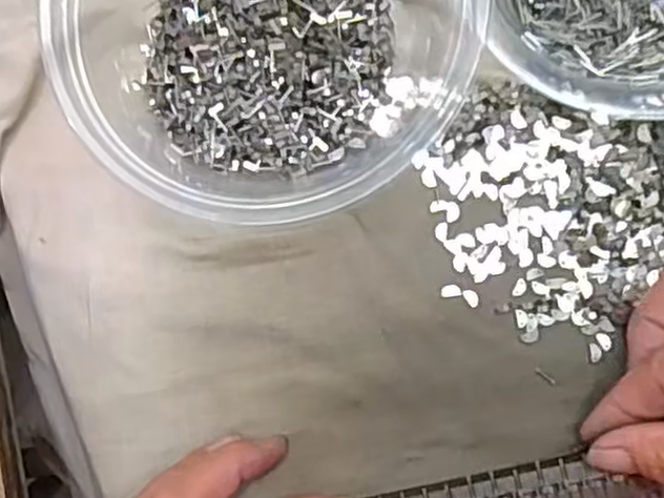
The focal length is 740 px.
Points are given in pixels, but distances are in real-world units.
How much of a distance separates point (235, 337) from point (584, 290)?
12.6 centimetres

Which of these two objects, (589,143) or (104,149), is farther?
(589,143)

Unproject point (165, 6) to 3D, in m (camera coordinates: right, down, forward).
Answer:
(-0.063, -0.089, 0.279)

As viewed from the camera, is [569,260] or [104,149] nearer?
[104,149]

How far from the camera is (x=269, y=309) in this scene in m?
0.28

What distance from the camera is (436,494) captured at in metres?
0.27

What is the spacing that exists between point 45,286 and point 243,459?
4.21 inches

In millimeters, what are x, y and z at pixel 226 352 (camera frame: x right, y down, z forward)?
(-41, 40, 275)

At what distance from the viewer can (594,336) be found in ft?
0.90

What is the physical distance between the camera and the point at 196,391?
0.904ft

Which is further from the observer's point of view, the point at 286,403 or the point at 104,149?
the point at 286,403

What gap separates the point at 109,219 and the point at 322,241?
0.274ft

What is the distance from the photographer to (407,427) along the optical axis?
0.27 meters

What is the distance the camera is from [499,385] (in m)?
0.27

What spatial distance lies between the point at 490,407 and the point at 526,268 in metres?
0.05

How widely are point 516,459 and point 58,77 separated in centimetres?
20.3

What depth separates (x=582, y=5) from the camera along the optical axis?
27.1cm

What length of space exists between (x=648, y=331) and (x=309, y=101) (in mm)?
139

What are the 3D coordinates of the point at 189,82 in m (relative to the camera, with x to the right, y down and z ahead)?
(-0.053, -0.059, 0.270)

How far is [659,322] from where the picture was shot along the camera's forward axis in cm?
25.5

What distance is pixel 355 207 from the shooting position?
10.82 inches
